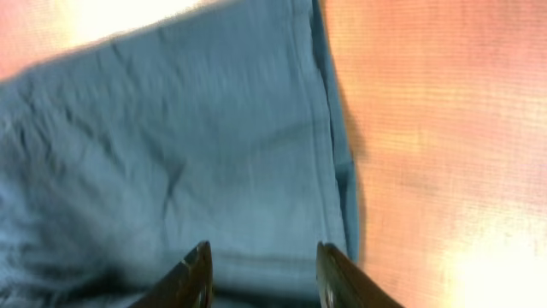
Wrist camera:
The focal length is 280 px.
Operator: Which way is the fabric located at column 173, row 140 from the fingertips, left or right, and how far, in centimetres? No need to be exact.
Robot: 8 centimetres left
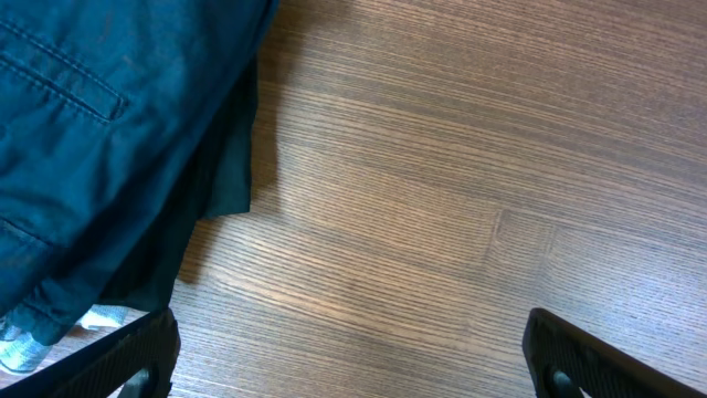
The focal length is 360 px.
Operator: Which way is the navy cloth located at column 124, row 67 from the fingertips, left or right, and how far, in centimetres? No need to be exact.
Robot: 10 centimetres left
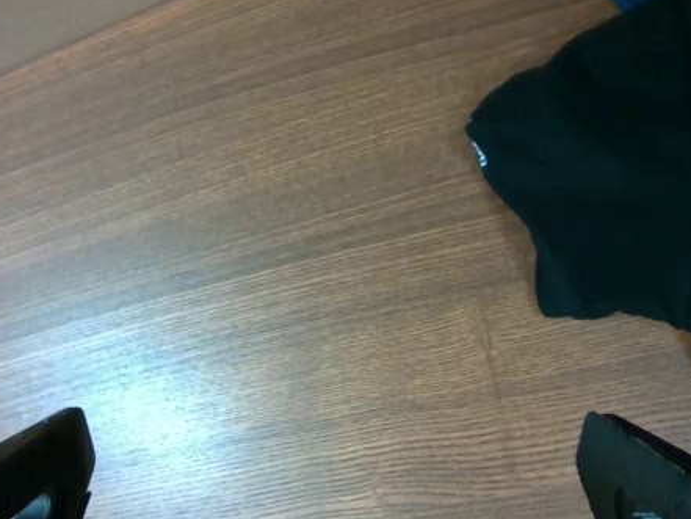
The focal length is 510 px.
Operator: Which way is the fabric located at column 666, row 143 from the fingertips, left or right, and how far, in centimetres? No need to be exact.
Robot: 16 centimetres right
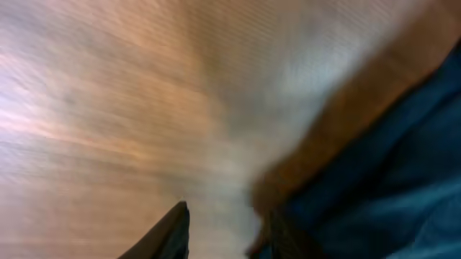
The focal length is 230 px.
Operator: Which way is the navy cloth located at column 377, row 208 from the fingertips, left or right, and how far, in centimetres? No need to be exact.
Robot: 11 centimetres right
